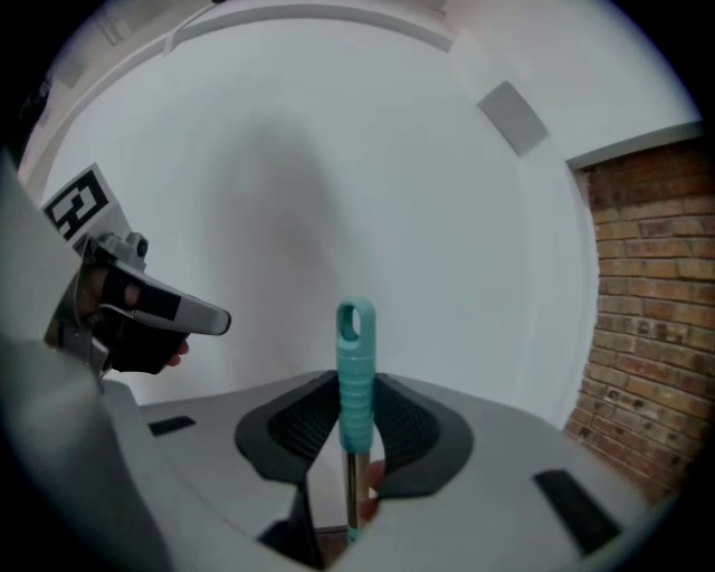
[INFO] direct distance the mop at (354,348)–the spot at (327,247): 0.20 metres
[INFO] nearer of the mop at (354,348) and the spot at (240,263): the mop at (354,348)
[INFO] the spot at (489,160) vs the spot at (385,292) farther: the spot at (489,160)
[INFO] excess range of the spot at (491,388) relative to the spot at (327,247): 0.11 metres
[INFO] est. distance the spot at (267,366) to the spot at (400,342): 0.23 metres
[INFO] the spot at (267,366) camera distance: 0.24 metres
